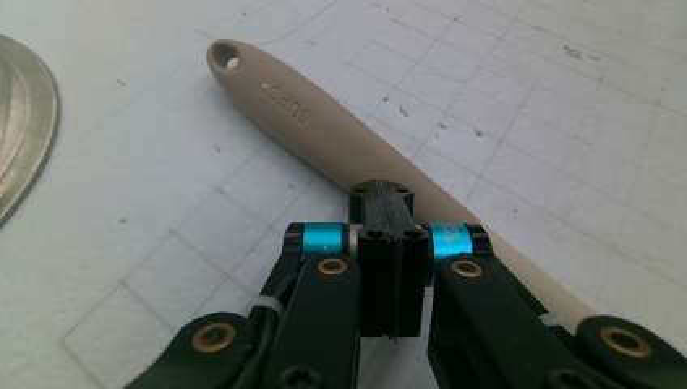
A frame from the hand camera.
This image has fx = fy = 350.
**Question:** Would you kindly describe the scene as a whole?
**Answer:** A black robotic gripper with bright blue cylindrical parts and brass-coloured joints extends over a white surface marked with faint grid lines. A long beige handle with a hole at its end lies diagonally beneath the gripper. Part of a round, metallic-looking object is visible at the left edge.

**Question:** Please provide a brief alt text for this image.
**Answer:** Robotic gripper above a beige utensil handle

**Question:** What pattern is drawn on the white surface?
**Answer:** A grid of thin, faint lines

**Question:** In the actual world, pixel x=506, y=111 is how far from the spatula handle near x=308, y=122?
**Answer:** 3 in

